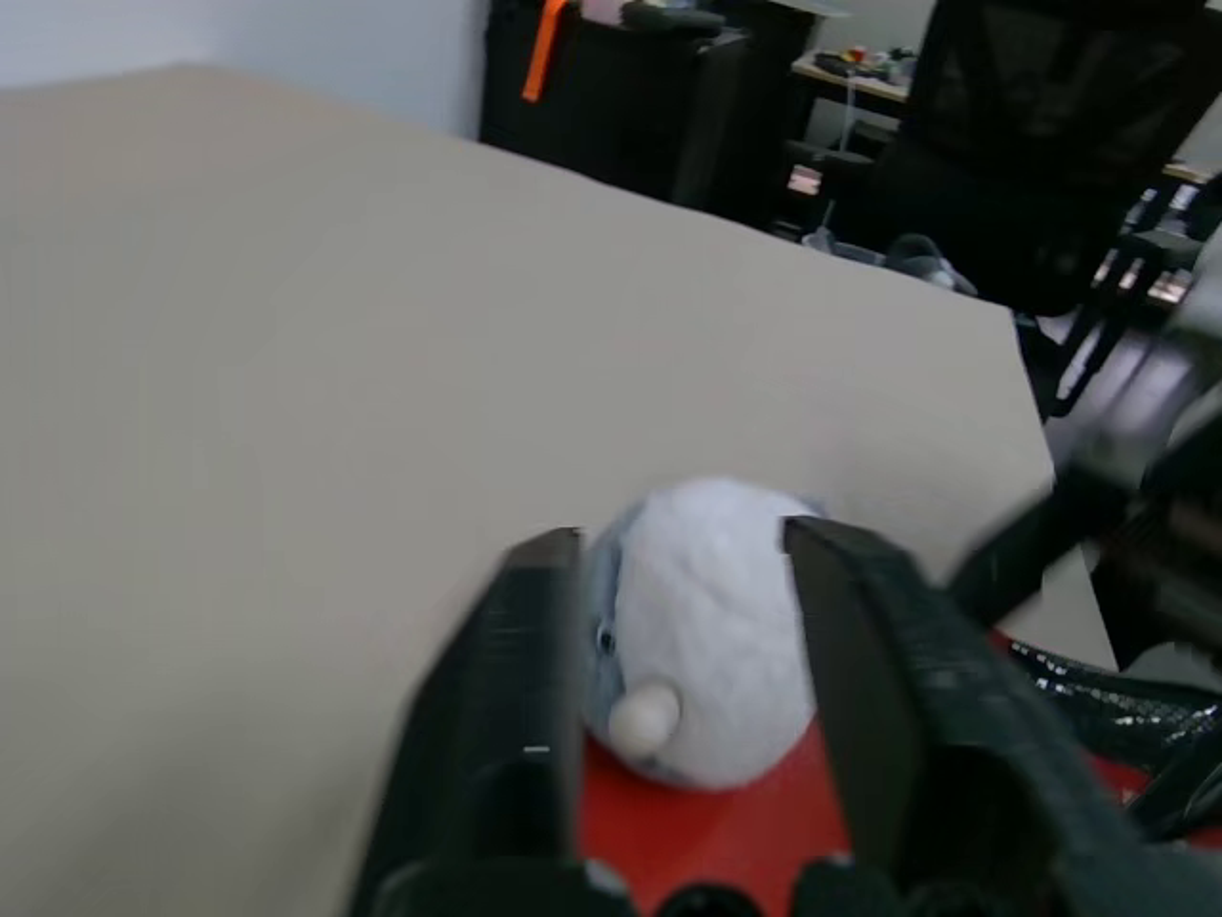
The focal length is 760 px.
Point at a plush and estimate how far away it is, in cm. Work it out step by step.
Pixel: (697, 696)
Opposite edges: (696, 788), (702, 480)
Size in pixels = √((702 − 696)² + (788 − 480)²) = 308 px
Real size ≈ 7.6 cm
Depth = focal length × real size ÷ size in pixels = 760 × 7.6 ÷ 308 = 18.8 cm
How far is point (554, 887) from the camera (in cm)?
5.9
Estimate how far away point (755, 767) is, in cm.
18.2
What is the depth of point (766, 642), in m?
0.176
